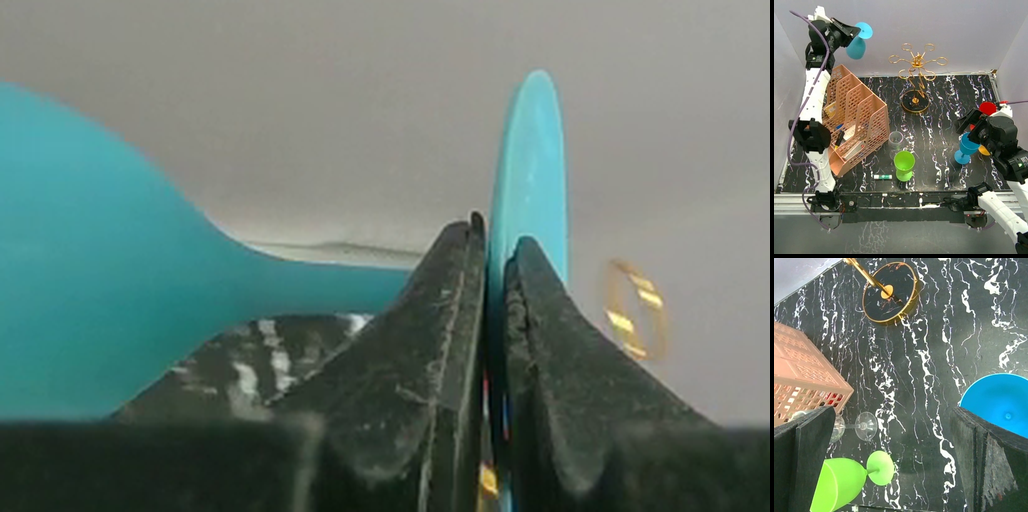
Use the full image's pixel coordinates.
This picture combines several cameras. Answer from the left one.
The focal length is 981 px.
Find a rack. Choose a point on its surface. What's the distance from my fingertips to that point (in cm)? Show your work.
Where the fingertips would meet: pixel (493, 252), depth ≈ 14.9 cm
Rack: pixel (633, 304), depth ≈ 97.1 cm
Ahead = object depth - fingertip depth = 97.1 - 14.9 = 82.2 cm
Right of the fingertips ≈ 13.0 cm
Down from the fingertips ≈ 15.6 cm
Distance = √(ahead² + right² + down²) = √(82.2² + 13.0² + 15.6²) = 84.7 cm
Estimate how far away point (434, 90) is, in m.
0.582
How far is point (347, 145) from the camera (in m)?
0.615
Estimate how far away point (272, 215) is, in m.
0.689
